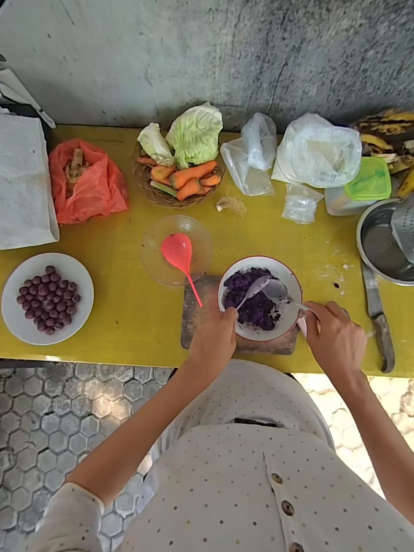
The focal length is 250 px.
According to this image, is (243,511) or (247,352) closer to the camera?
(243,511)

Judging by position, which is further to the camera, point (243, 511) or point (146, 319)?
point (146, 319)

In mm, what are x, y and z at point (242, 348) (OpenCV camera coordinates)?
(78, 162, 546)

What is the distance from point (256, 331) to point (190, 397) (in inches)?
9.19

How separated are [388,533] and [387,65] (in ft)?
2.293

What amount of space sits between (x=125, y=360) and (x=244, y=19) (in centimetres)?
68.4

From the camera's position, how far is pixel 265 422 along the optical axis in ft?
1.104

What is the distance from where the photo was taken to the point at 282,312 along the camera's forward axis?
1.750 feet

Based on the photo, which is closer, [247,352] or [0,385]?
[247,352]

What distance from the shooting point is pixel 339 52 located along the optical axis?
45.5cm

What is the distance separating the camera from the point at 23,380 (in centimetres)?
124.6

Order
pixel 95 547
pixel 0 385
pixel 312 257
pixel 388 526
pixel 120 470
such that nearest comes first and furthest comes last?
pixel 388 526, pixel 95 547, pixel 120 470, pixel 312 257, pixel 0 385

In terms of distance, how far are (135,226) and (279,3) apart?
48.0 centimetres

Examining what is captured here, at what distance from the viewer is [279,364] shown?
1.813 ft

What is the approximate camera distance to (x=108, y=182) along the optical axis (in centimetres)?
56.6

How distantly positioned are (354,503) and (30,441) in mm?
1557

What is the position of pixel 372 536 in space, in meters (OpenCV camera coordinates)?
(0.121, 0.191, 0.180)

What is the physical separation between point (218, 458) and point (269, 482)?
0.051 m

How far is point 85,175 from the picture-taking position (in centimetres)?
51.2

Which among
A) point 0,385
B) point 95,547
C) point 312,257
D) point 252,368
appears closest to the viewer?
point 95,547

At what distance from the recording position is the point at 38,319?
550 mm

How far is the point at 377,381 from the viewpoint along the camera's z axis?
1256 millimetres

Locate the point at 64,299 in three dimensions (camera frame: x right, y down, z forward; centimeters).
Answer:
(-32.2, 5.4, 55.7)
